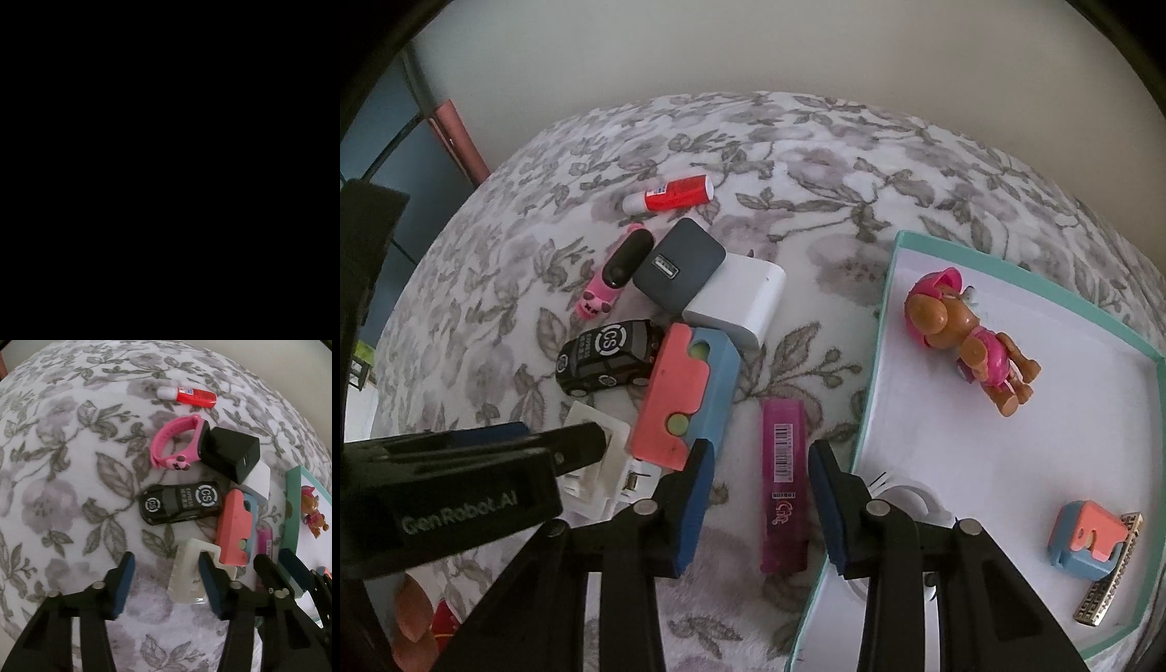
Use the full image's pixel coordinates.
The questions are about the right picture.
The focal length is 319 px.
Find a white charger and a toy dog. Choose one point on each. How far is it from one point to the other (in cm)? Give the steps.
White charger: pixel (738, 306), depth ≈ 14.8 cm
Toy dog: pixel (970, 341), depth ≈ 10.6 cm
Difference in the image plane ≈ 9.6 cm
Depth difference = 14.8 - 10.6 = 4.2 cm
Straight-line distance = √(difference in the image plane² + depth difference²) = √(9.6² + 4.2²) = 10.5 cm
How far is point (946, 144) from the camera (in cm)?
23.8
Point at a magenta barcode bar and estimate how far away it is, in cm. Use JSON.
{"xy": [785, 476], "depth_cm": 13.1}
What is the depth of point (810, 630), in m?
0.106
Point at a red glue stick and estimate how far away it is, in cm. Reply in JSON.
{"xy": [676, 194], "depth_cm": 20.9}
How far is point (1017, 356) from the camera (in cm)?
10.6
